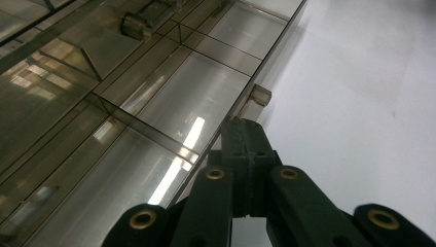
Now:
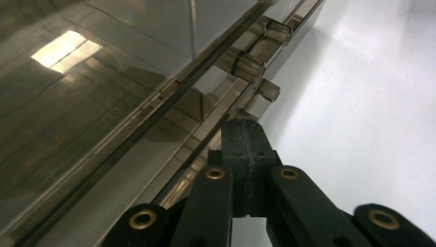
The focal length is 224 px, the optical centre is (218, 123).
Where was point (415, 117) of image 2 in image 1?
[330, 76]
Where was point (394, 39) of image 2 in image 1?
[318, 10]
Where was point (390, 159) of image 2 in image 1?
[304, 112]
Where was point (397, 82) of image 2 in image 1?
[317, 47]
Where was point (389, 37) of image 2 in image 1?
[313, 8]
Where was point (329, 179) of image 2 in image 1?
hidden
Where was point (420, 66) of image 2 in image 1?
[338, 32]
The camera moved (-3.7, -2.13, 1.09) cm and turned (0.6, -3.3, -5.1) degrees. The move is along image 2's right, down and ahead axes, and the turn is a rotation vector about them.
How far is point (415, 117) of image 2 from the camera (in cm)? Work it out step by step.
In image 1: (330, 76)
Lens distortion: small
Without the rotation = (330, 76) rotated by (-0.6, 3.3, 5.1) degrees = (350, 88)
Shift in x = 350 - 415 = -65 px
Pixels from centre = 350 - 218 = 132 px
Depth = (focal length * move right - pixels from centre * move ahead) / shift = (224 * (-3.7) - 132 * 1.09) / (-65) = (-828.8 - 143.88) / (-65) = -972.68 / (-65) = 15.0 cm
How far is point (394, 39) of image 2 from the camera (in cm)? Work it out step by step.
In image 1: (318, 10)
Lens distortion: small
Without the rotation = (318, 10) rotated by (-0.6, 3.3, 5.1) degrees = (343, 20)
Shift in x = 343 - 394 = -51 px
Pixels from centre = 343 - 218 = 125 px
Depth = (focal length * move right - pixels from centre * move ahead) / shift = (224 * (-3.7) - 125 * 1.09) / (-51) = (-828.8 - 136.25) / (-51) = -965.05 / (-51) = 18.9 cm
